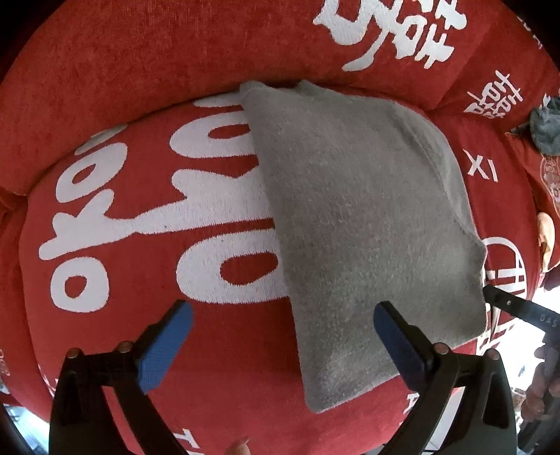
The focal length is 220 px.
- How far does pixel (182, 225) lie from the point of view of this shot? A rough figure will do. Don't use digits.
- Eighteen centimetres.
- Let me know the depth of pixel (207, 184). A rough figure will do. Don't use digits.
- Nineteen centimetres.
- Please tell me the depth of pixel (277, 112) as seen from the camera. A rough figure will do. Don't use digits.
- Seventeen centimetres.
- What is the distance between the camera and pixel (372, 162)? A rough figure will do. Don't use digits.
- Sixteen centimetres.
- In the actual world, pixel (277, 112) is how far from pixel (398, 380)? A rough figure will do. Don't use digits.
- Thirty-one centimetres.
- What's the z-distance of pixel (398, 380) from the camera? A rough figure will do. Don't use digits.
- Eighteen centimetres.
- Depth estimate for pixel (384, 166), please. A rough figure will do. Don't use digits.
- Sixteen centimetres.
